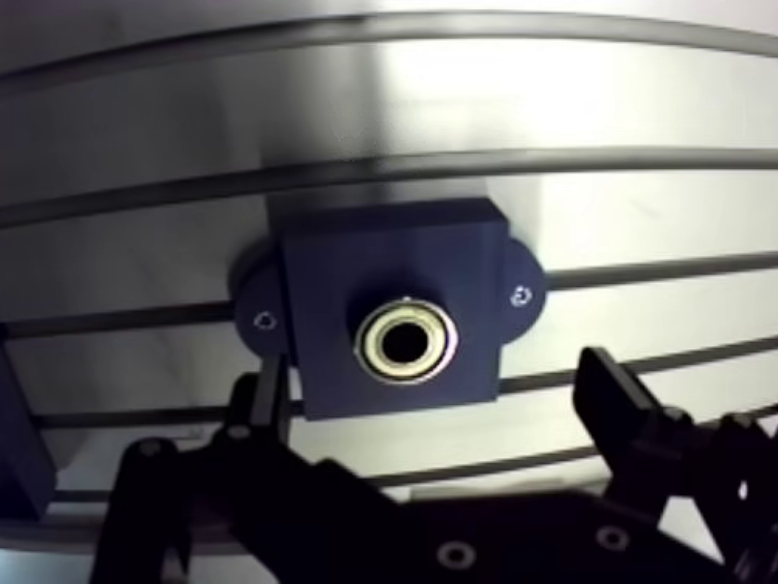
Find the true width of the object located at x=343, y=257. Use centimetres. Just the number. 7.7
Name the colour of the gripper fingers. Black
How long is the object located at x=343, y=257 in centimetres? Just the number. 11.8
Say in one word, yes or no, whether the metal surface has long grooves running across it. Yes
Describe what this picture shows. A dark blue block with a round metal ring set in it sits on a slotted metal surface, with black gripper fingers reaching in from below.
